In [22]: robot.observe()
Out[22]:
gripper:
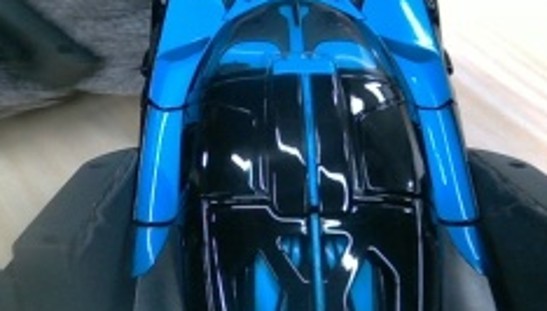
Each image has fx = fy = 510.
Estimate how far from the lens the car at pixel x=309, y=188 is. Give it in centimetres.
7.2 centimeters
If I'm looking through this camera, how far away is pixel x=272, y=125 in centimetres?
7.5 centimeters
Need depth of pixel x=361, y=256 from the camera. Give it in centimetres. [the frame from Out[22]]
7.1 centimeters
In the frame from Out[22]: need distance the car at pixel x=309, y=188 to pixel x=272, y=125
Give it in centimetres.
1.1 centimeters
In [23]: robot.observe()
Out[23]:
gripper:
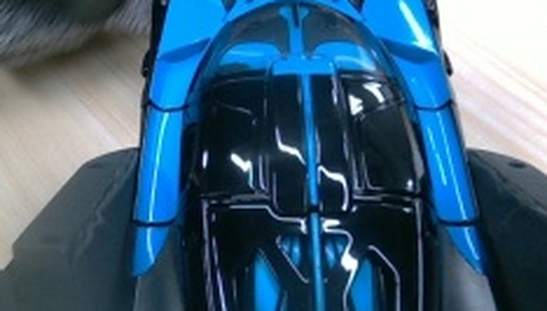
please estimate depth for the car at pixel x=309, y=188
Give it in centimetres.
7.3 centimeters
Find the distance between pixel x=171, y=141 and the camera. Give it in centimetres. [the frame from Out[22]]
8.0 centimeters
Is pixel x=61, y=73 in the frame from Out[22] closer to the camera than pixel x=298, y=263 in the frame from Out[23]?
No
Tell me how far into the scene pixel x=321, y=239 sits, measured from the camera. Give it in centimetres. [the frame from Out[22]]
7.1 centimeters
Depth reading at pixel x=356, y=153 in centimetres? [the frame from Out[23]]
7.5 centimeters
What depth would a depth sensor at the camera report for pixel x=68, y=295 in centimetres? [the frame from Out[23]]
6.3 centimeters
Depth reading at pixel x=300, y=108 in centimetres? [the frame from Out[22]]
7.6 centimeters
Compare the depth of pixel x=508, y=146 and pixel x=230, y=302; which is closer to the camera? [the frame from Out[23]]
Pixel x=230, y=302
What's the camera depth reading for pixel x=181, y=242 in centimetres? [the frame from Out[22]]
7.3 centimeters
